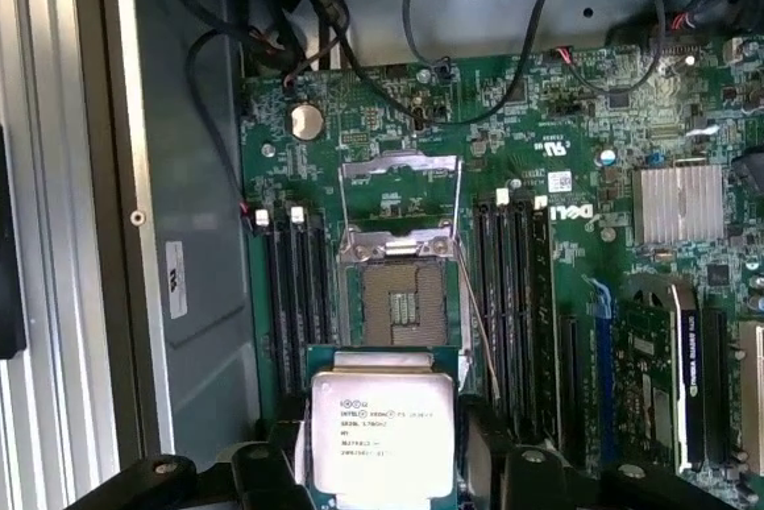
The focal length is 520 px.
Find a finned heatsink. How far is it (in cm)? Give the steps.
Location: (680, 206)
Edges: (635, 207), (724, 202)
Size in the image = √((724 - 635)² + (207 - 202)²) = 89 px
Physical size ≈ 4.7 cm
Distance from the camera = focal length · physical size / size in the image = 520 · 4.7 / 89 = 27.5 cm
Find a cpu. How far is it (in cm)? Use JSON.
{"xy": [383, 436], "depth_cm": 13.9}
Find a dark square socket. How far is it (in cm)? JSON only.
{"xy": [403, 298], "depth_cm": 30.6}
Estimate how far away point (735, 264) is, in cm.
29.5
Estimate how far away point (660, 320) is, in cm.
24.0
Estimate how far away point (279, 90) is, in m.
0.31
